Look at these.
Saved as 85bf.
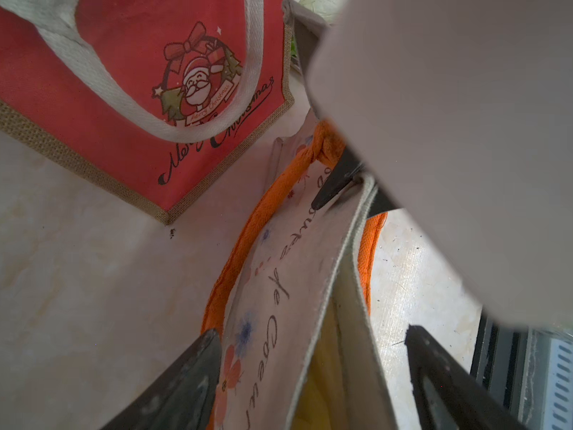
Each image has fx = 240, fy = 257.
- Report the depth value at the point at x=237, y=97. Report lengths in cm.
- Relative to the camera, the point at x=237, y=97 sits at a depth of 23.8 cm.
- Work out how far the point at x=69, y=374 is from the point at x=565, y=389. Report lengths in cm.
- The estimated distance from the point at x=565, y=389 to the point at x=69, y=374 is 58.4 cm.
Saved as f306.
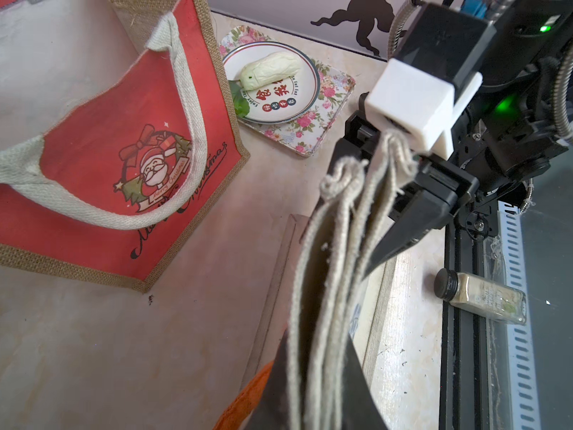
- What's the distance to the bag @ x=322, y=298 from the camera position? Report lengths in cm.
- The scene depth at the bag @ x=322, y=298 is 7.2 cm.
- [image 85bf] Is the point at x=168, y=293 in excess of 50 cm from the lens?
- nope
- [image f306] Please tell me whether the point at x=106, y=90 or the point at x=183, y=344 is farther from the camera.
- Depth comparison of the point at x=106, y=90 and the point at x=183, y=344: the farther is the point at x=183, y=344.
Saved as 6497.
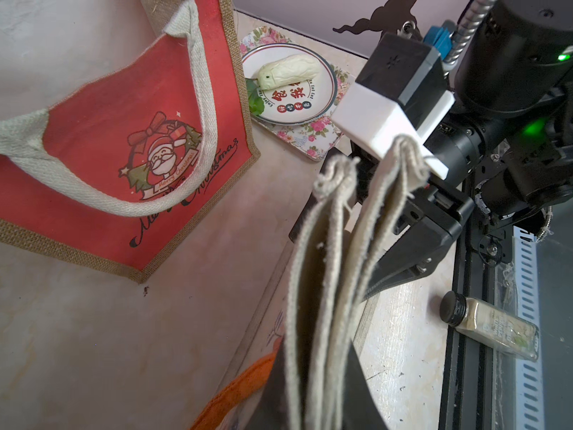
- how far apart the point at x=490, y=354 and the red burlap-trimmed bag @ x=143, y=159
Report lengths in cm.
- The point at x=490, y=354 and the red burlap-trimmed bag @ x=143, y=159 are 50.0 cm apart.
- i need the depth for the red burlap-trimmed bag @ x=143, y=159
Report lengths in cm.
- The camera's distance to the red burlap-trimmed bag @ x=143, y=159 comes out to 27.1 cm.
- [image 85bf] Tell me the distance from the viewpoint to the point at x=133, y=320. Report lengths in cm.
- Relative to the camera, the point at x=133, y=320 sits at a depth of 30.0 cm.
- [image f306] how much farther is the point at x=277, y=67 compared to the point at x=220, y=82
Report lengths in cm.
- The depth of the point at x=277, y=67 exceeds that of the point at x=220, y=82 by 15.2 cm.
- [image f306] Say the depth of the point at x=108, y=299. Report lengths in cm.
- The photo places the point at x=108, y=299 at a depth of 35.8 cm.
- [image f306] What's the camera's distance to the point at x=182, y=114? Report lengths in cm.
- The point at x=182, y=114 is at a depth of 28.2 cm.
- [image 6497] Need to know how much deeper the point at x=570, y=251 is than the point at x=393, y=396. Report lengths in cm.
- Seen from the camera, the point at x=570, y=251 lies further off than the point at x=393, y=396 by about 6.5 cm.
